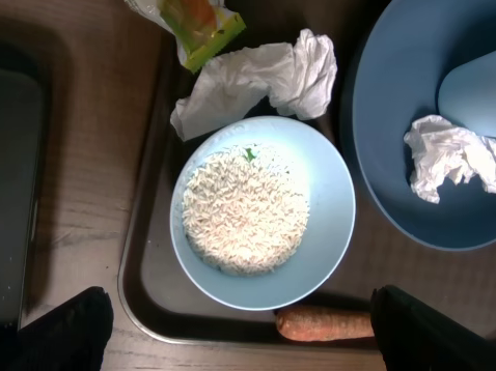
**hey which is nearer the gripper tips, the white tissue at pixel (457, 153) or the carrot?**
carrot

